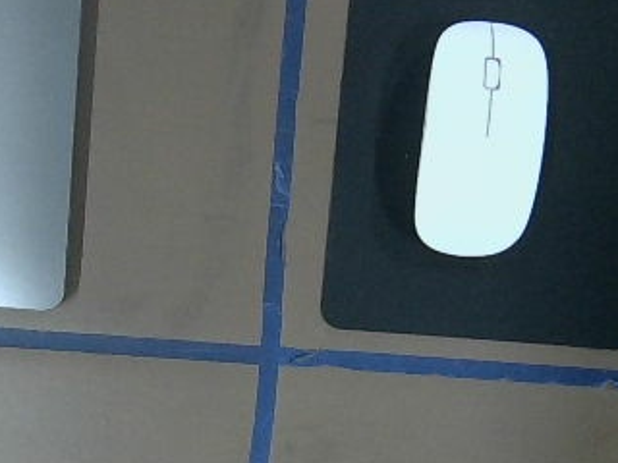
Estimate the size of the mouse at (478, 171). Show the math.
Real size ≈ 11.0 cm
Edge pixels: (467, 255), (498, 24)
Apparent size = sqrt((498 - 467)^2 + (255 - 24)^2) = 233 px
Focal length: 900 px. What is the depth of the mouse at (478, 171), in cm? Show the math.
Distance from the camera = focal length * real size / apparent size = 900 * 11.0 / 233 = 42.5 cm
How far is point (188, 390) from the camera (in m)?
0.465
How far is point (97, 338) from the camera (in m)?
0.460
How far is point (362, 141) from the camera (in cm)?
45.1
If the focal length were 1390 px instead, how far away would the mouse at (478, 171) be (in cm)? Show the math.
Distance from the camera = focal length * real size / apparent size = 1390 * 11.0 / 233 = 65.6 cm
